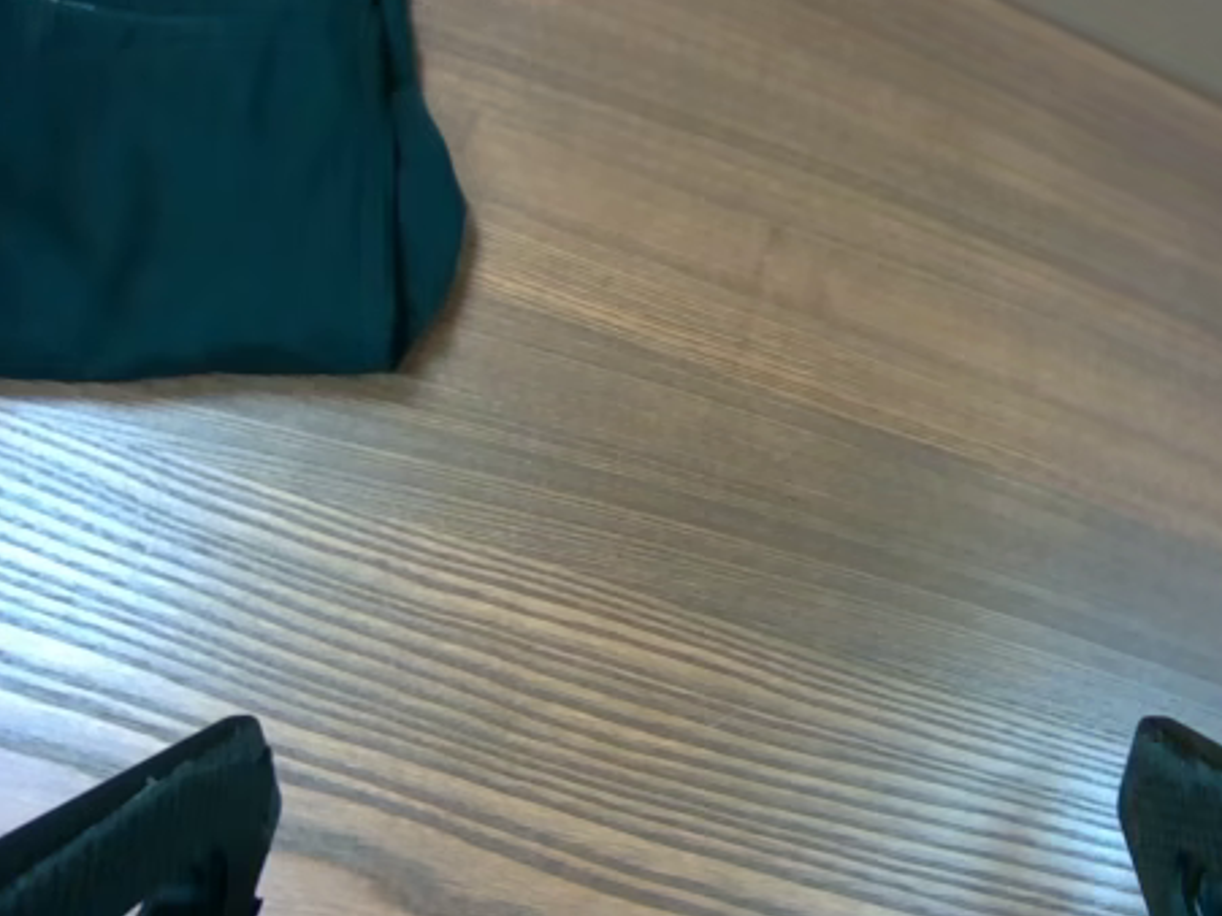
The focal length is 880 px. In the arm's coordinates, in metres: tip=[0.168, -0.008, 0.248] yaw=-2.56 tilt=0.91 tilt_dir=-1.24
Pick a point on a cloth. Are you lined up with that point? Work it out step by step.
Cloth: pixel (147, 188)
Going straight down, the gripper lands at: (482, 816)
Offset right in the picture ≈ -0.160 m
Offset up in the picture ≈ 0.230 m
Picture right, in the arm's axes = (cos(yaw), sin(yaw)) = (cos(-2.56), sin(-2.56)) = (-0.836, -0.549)
Picture up, in the arm's axes = (-sin(yaw), cos(yaw)) = (0.549, -0.836)
Move = offset right × picture right + offset up × picture up = -0.160 × (-0.836, -0.549) + 0.230 × (0.549, -0.836) = (0.260, -0.104) m
Target = tip + move = (0.168, -0.008) + (0.260, -0.104) = (0.428, -0.112) m
Length of the move = √(0.260² + (-0.104)²) = 0.280 m
Lined up (within 0.02 m)? 0.280 ≥ 0.02, so no
